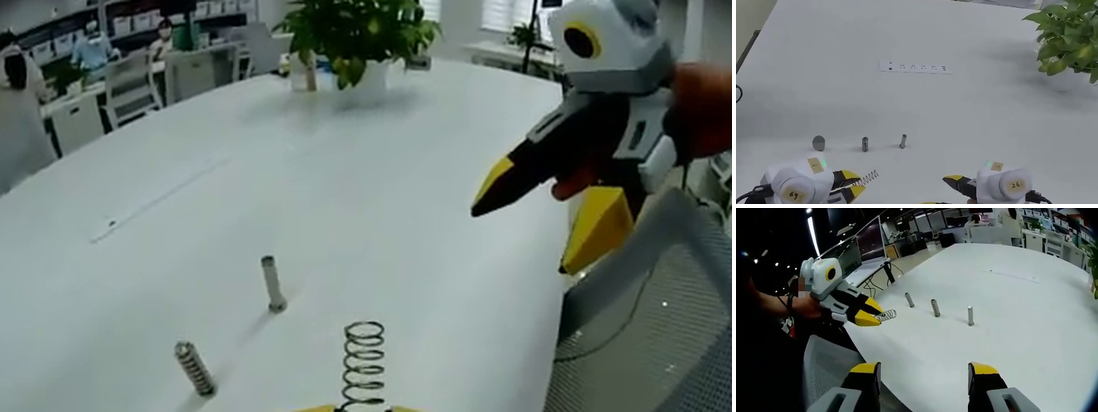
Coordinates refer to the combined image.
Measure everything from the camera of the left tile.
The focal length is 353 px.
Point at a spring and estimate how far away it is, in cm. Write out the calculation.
Pixel: (363, 382)
Edges: (341, 387), (383, 387)
Size in the image = 383 - 341 = 42 px
Real size ≈ 3.2 cm
Distance = focal length * real size / size in the image = 353 * 3.2 / 42 = 26.9 cm
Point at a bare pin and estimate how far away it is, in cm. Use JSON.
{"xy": [273, 285], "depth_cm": 30.0}
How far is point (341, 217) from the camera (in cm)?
44.3
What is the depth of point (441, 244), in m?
0.400
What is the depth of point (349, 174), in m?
0.538
